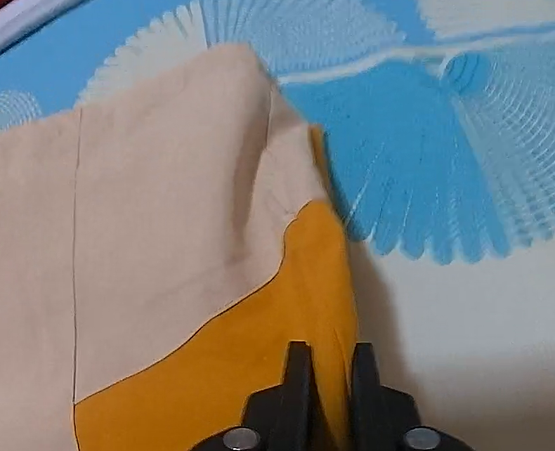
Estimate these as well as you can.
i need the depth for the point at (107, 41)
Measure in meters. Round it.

0.38

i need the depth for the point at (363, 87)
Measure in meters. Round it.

0.26

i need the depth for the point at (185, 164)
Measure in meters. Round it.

0.20

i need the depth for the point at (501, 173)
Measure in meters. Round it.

0.21

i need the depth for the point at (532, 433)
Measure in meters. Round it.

0.14

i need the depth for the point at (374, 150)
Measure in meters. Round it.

0.24

